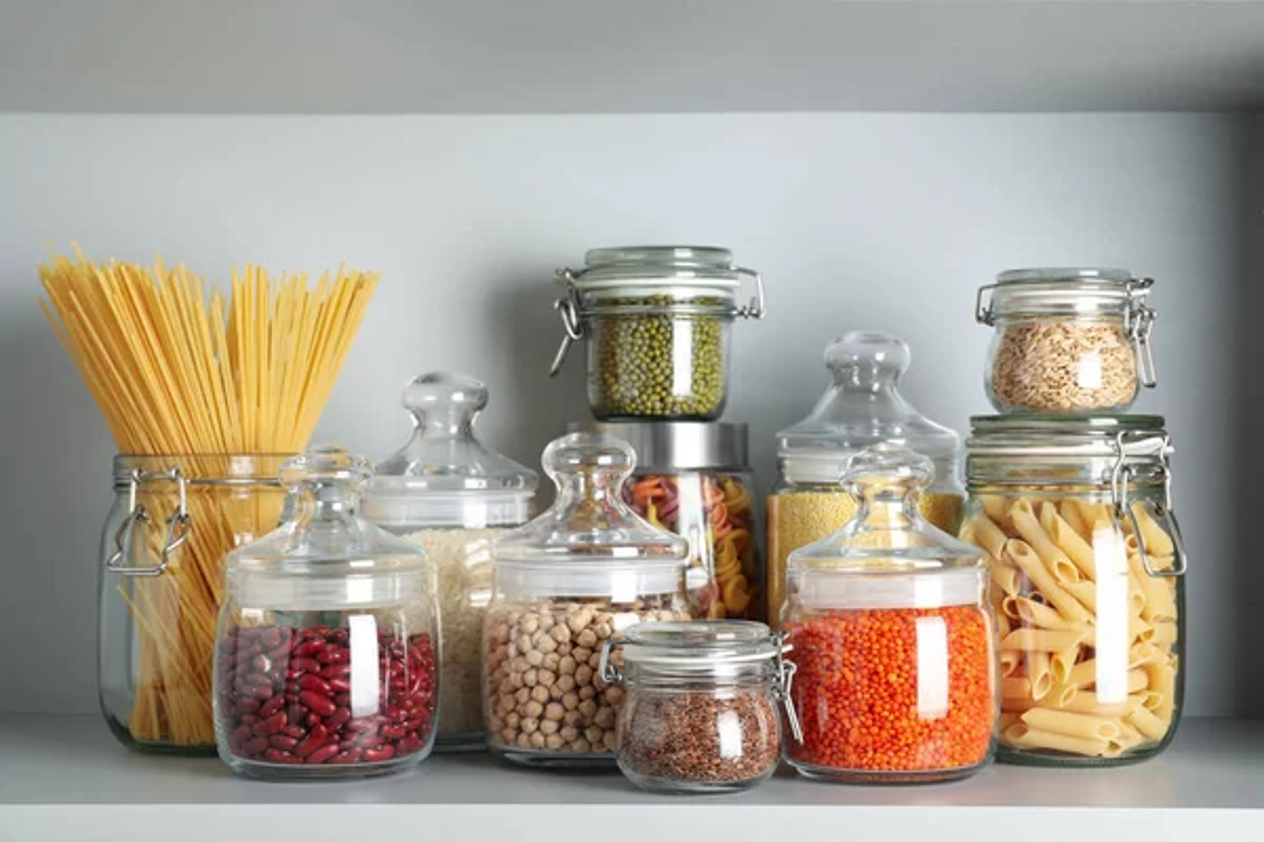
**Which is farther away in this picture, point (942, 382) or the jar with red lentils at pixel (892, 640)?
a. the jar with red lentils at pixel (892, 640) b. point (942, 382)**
b

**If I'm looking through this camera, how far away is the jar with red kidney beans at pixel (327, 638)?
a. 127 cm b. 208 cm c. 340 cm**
a

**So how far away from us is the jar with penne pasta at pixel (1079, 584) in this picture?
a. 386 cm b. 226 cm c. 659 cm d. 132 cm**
d

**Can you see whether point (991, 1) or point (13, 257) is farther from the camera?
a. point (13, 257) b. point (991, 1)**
a

